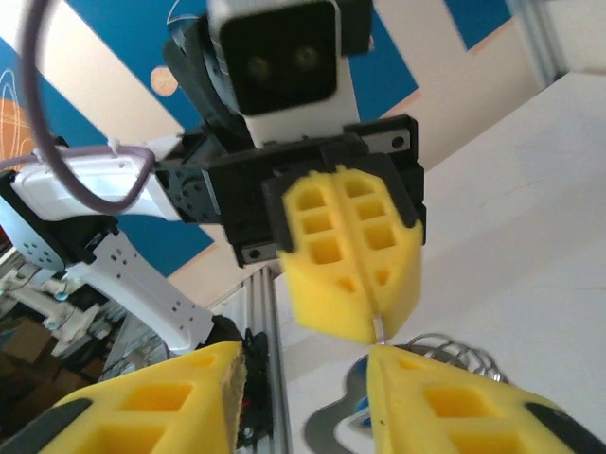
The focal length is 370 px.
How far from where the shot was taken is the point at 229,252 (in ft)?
2.790

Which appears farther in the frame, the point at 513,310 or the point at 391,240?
the point at 513,310

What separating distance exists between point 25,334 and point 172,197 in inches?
120.29

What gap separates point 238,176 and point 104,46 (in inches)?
25.11

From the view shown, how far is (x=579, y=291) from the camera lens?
0.399m

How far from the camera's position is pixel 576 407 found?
1.084ft

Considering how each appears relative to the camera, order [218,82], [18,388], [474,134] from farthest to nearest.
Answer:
[18,388], [474,134], [218,82]

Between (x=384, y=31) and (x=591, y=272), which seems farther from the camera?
(x=384, y=31)

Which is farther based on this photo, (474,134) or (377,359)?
(474,134)

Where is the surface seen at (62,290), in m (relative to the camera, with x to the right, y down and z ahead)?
(-0.798, 0.214, 1.235)

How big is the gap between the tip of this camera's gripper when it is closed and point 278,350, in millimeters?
576

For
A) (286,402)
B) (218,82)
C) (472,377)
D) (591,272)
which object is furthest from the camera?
(286,402)

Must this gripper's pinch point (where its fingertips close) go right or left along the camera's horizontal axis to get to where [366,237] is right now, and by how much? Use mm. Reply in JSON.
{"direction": "right", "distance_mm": 21}

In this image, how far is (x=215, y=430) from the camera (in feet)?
0.229

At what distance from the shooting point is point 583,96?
2.023 ft

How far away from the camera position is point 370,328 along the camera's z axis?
11.3 centimetres

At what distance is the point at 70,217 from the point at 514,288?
1.662ft

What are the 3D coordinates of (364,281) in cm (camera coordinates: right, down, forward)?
(2.0, 1.7, 11.6)

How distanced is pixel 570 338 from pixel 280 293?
0.501m

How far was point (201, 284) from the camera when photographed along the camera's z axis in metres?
0.881

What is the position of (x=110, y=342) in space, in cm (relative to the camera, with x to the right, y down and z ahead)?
(-68.6, 41.7, 132.8)

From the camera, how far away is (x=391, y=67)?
70.7 cm

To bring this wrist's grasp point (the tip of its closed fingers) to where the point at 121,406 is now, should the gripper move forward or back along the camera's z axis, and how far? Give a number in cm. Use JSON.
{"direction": "back", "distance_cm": 3.1}

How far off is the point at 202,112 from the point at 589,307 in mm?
420

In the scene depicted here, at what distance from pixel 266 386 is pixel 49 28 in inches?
27.02

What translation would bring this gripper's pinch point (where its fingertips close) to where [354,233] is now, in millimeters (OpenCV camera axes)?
(17, -32, 34)

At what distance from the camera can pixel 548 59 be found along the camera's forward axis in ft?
2.350
